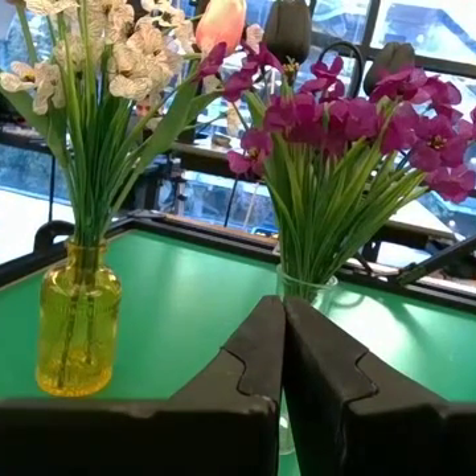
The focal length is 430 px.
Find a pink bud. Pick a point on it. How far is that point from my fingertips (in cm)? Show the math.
Where the fingertips would meet: pixel (281, 317), depth ≈ 11.0 cm
Pink bud: pixel (222, 24), depth ≈ 30.4 cm
Ahead = object depth − fingertip depth = 30.4 − 11.0 = 19.4 cm
Right of the fingertips ≈ -2.4 cm
Down from the fingertips ≈ -17.4 cm
Total distance = √(ahead² + right² + down²) = √(19.4² + (-2.4)² + (-17.4)²) = 26.2 cm
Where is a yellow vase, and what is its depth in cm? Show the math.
Position in the image: (78, 317)
Opposite edges: (40, 316), (116, 322)
Span in pixels = √((116 − 40)² + (322 − 316)²) = 76 px
Real span ≈ 6.0 cm
Depth = focal length × real span ÷ span in pixels = 430 × 6.0 ÷ 76 = 33.9 cm
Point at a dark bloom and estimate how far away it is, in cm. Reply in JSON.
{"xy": [288, 27], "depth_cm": 29.9}
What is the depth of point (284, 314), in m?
0.093
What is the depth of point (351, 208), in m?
0.287
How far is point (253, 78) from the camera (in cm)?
28.3
